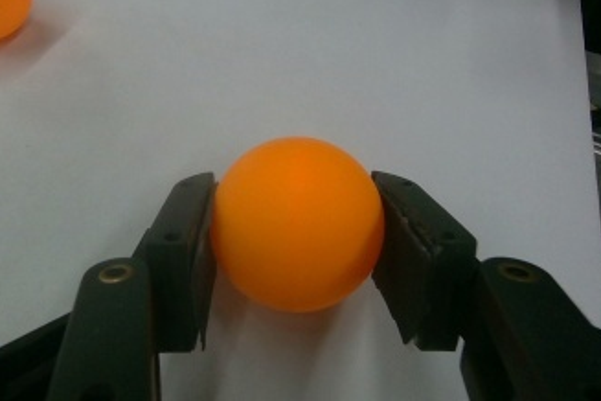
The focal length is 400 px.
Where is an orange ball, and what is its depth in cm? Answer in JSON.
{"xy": [298, 210], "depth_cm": 7.0}
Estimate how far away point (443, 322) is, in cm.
7.0
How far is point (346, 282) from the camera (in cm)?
7.5
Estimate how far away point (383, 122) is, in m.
0.150
